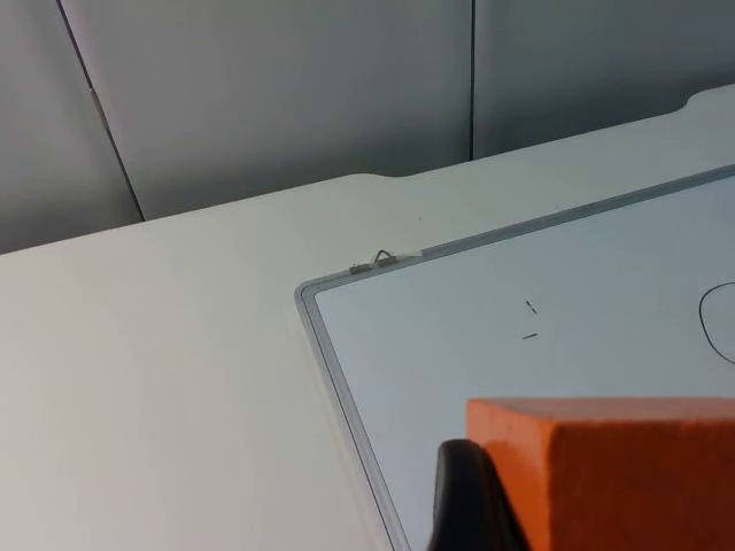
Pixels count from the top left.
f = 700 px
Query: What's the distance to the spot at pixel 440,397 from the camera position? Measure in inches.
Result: 20.9
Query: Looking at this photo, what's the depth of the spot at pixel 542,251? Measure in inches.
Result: 25.5
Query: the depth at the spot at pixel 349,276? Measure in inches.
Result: 25.6
